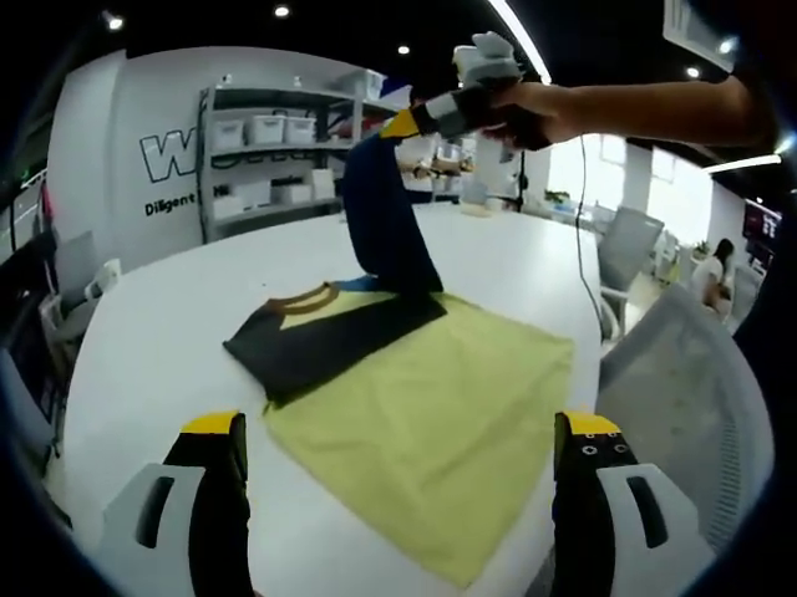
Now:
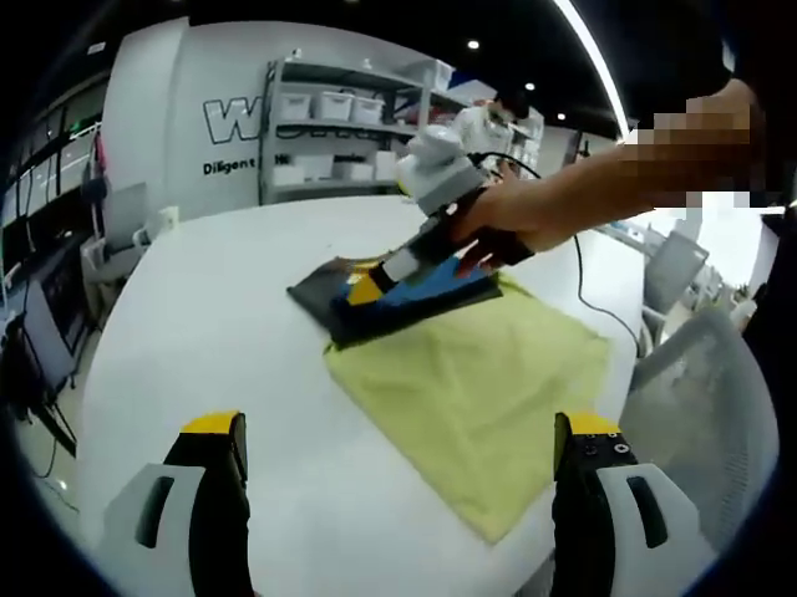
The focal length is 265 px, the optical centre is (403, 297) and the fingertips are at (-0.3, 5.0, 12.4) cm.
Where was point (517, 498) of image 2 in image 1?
[485, 538]
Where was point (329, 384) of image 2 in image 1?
[272, 449]
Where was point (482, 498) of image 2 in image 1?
[445, 546]
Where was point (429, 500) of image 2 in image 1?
[389, 556]
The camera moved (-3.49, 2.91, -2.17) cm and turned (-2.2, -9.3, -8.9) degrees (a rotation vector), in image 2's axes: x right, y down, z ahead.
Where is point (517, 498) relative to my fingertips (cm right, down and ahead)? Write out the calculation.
In image 1: (485, 538)
Lens distortion: too large to triangulate
Depth: about 14.5 cm
Right of the camera: about 8.7 cm
Down from the camera: about 15.3 cm
From the fingertips = (right, down, depth) - fingertips = (8.7, 15.3, 14.5) - (-0.3, 5.0, 12.4) = (9.0, 10.3, 2.1) cm
Between the fingers? no
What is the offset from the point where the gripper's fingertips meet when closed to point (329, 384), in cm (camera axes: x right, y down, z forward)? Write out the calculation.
In image 1: (272, 449)
Lens distortion: too large to triangulate
Depth: about 23.4 cm
Right of the camera: about -7.0 cm
Down from the camera: about 8.2 cm
From the fingertips = (right, down, depth) - fingertips = (-7.0, 8.2, 23.4) - (-0.3, 5.0, 12.4) = (-6.7, 3.2, 11.0) cm
Between the fingers? no
